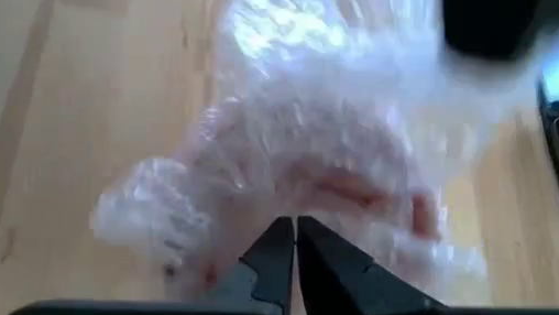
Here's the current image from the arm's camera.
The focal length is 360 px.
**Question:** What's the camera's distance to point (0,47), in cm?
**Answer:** approx. 18.2cm

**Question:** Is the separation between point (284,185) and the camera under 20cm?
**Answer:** yes

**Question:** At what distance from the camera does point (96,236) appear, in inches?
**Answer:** approx. 6.4in

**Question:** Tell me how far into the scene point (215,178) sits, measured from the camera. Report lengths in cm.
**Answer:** approx. 12.3cm

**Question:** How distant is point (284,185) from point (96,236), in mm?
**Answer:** approx. 101mm

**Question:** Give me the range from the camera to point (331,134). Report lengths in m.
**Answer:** approx. 0.125m

